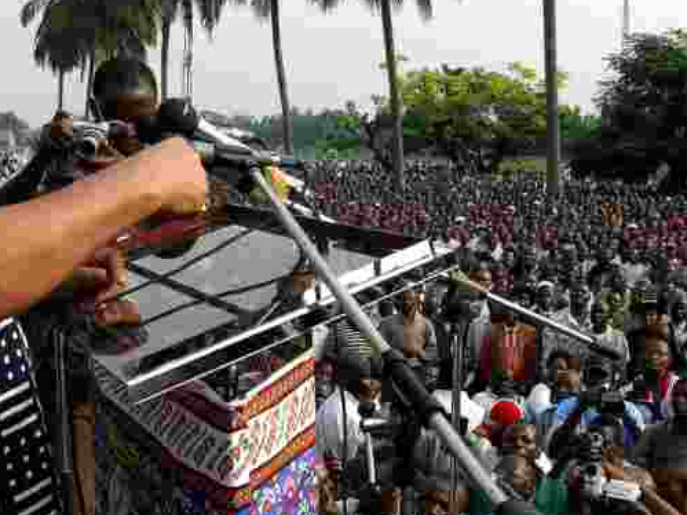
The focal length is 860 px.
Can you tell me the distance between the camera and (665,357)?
578 cm

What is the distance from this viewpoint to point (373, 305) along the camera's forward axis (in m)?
1.36

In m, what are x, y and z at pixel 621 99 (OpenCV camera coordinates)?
(10.16, -5.75, 30.42)

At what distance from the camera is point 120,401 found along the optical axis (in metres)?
1.43

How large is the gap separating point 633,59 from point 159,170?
106ft

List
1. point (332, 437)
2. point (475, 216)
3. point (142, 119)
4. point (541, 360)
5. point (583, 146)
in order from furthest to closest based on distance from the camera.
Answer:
point (583, 146)
point (475, 216)
point (541, 360)
point (332, 437)
point (142, 119)

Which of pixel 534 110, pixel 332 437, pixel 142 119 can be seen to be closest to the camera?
pixel 142 119

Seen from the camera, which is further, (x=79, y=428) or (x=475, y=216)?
(x=475, y=216)

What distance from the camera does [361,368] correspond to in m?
4.63

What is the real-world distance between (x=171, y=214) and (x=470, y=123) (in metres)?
44.7

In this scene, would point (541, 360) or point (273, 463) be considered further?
point (541, 360)

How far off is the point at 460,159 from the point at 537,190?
2278 cm

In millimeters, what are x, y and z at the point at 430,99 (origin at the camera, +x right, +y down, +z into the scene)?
(4693, -8510, 45619)

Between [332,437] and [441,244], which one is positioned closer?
[441,244]

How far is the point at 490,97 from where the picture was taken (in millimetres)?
44981

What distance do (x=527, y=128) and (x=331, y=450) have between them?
4138 centimetres

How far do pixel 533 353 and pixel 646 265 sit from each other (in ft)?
21.0

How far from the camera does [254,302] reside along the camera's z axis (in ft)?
4.29

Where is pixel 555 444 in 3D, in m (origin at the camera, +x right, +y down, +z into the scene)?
(1.22, 1.07, 4.93)

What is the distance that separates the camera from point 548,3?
1924cm

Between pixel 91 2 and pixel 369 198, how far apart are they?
2528 cm

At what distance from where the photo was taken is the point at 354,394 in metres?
5.23

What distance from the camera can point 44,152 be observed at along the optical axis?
191 centimetres
